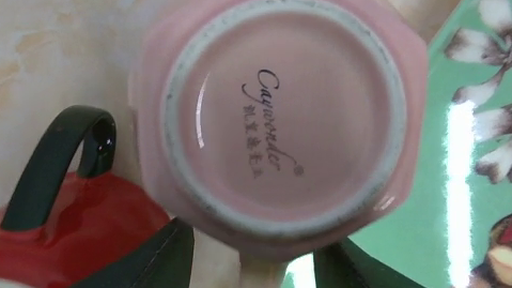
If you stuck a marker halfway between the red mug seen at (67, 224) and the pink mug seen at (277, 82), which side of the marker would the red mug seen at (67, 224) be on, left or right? left
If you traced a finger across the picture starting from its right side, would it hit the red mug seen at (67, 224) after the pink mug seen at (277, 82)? yes
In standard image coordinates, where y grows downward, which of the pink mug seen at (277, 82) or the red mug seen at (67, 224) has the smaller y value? the pink mug
